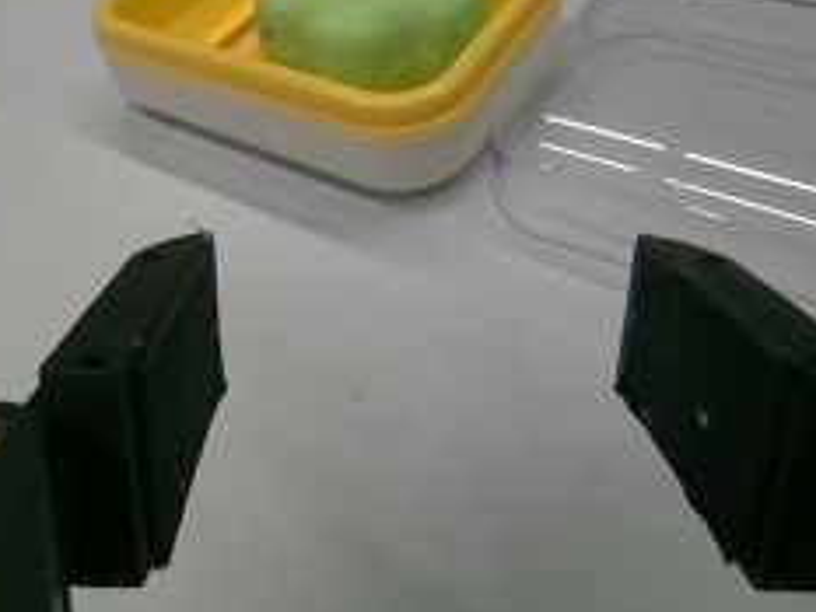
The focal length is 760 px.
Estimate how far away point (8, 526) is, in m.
0.056
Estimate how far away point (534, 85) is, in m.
0.221
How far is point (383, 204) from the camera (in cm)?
21.3
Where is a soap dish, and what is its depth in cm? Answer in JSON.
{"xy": [390, 141], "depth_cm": 18.9}
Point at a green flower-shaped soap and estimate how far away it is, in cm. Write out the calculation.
Location: (369, 8)
Endpoints: (257, 8), (481, 8)
Size in the image = 481 - 257 = 224 px
Real size ~ 6.1 cm
Distance = focal length * real size / size in the image = 760 * 6.1 / 224 = 20.7 cm
